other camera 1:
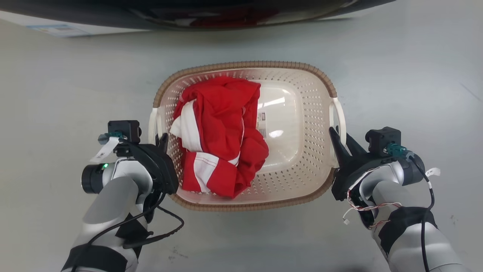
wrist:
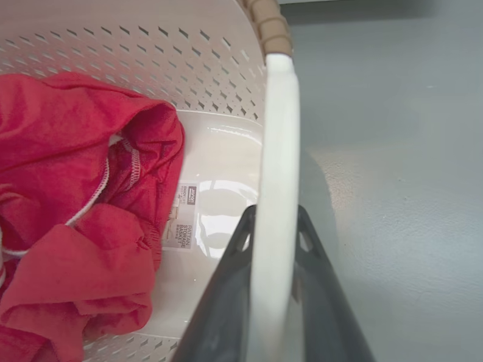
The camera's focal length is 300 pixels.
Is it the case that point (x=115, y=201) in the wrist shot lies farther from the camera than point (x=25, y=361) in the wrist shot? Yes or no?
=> yes
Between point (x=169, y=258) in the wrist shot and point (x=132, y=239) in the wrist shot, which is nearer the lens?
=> point (x=132, y=239) in the wrist shot
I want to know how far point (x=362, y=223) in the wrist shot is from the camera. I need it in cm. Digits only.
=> 21.8
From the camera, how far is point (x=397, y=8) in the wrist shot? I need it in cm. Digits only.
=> 23.8
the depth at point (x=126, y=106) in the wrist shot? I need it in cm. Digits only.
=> 23.0
